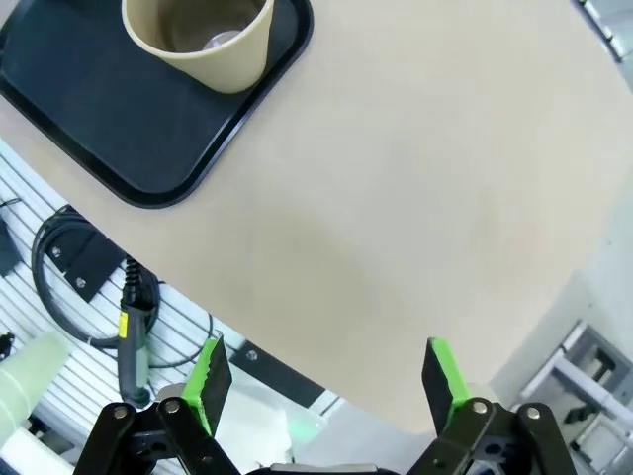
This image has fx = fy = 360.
From this vantage point, how far off is the spot at pixel 279,380?
534 millimeters
From the spot at pixel 445,238, how far is the spot at pixel 275,18?
280 millimeters
Nearer to camera: the spot at pixel 445,238, or the spot at pixel 275,18?
the spot at pixel 275,18
Let me know the depth of the spot at pixel 592,67.
334 millimeters
